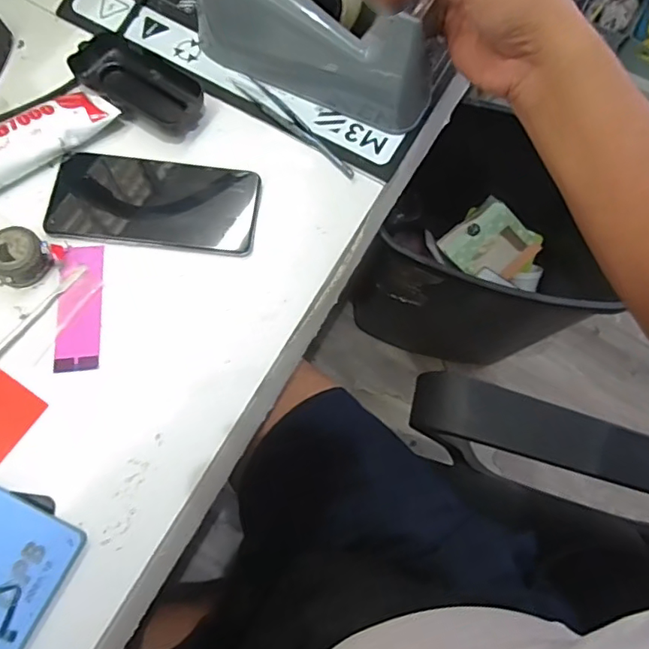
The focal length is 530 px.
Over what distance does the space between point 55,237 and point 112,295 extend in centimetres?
6.7

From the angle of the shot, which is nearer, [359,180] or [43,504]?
[43,504]

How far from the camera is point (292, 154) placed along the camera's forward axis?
0.428m

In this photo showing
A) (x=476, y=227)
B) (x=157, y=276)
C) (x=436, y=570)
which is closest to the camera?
(x=157, y=276)

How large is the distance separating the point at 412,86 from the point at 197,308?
9.47 inches

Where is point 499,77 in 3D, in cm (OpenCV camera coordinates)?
(11.6, -16.4, 34.2)

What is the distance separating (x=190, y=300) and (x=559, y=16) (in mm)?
303

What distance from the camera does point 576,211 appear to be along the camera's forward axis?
0.365 meters

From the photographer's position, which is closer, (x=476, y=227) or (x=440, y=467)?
(x=440, y=467)

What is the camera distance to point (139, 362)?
1.223 ft

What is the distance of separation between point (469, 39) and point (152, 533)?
0.390m

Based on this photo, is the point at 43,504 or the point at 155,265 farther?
the point at 155,265

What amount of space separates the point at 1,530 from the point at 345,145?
1.195ft

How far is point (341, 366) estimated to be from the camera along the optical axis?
1.155 m

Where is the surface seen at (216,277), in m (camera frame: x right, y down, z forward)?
(-0.082, -0.036, 0.396)

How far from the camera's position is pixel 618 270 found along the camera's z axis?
360 millimetres

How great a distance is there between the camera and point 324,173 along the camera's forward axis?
16.63 inches

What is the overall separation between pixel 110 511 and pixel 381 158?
1.079 feet

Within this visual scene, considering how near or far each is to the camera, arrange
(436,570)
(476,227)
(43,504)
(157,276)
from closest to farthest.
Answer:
1. (43,504)
2. (157,276)
3. (436,570)
4. (476,227)

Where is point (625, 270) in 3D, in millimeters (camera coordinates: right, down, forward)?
(205, -37, 357)

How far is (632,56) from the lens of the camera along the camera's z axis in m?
1.054

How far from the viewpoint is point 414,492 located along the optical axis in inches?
21.89

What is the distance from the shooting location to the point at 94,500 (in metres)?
0.345
